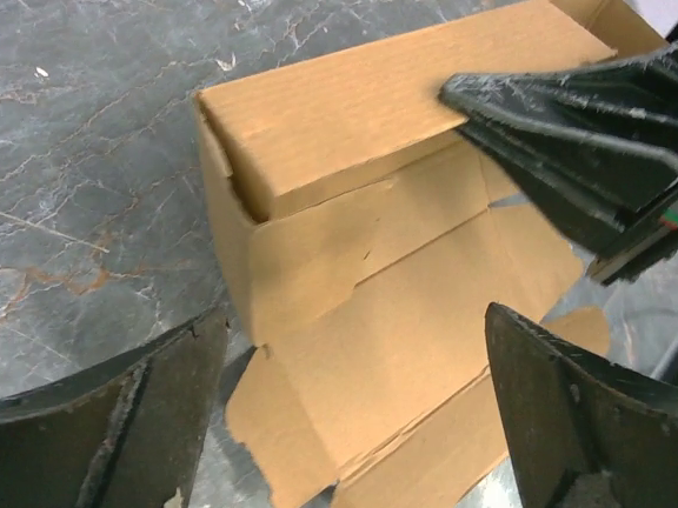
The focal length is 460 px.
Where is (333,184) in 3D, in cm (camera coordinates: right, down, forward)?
(-0.2, -2.2, 14.4)

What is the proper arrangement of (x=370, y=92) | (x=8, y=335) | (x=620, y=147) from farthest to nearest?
1. (x=8, y=335)
2. (x=370, y=92)
3. (x=620, y=147)

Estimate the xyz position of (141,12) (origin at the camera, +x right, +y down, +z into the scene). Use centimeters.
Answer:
(-9.8, -12.1, 23.5)

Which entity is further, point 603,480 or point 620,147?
point 620,147

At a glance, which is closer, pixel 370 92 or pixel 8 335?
pixel 370 92

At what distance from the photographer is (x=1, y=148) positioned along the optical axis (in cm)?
19.7

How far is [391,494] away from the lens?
0.25 m

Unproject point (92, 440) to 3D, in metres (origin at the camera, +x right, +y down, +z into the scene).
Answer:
(-0.041, 0.031, 0.077)

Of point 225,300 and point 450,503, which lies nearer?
point 225,300

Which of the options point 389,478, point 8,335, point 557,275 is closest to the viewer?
point 8,335

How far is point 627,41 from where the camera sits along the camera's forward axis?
0.23 metres

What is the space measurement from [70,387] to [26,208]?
0.14 metres

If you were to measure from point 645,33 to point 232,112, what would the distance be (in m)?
0.21

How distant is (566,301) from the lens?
37.0cm

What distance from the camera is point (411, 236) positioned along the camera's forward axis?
295mm

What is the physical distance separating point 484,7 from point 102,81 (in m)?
0.31

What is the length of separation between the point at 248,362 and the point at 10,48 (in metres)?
0.17

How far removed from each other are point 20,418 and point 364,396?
0.21 m

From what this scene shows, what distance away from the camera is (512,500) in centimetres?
30.6

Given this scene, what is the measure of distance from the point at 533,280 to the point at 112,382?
1.036 ft

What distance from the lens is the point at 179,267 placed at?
8.84 inches

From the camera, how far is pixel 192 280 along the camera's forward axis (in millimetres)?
226

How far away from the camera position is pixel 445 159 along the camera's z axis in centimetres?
29.5
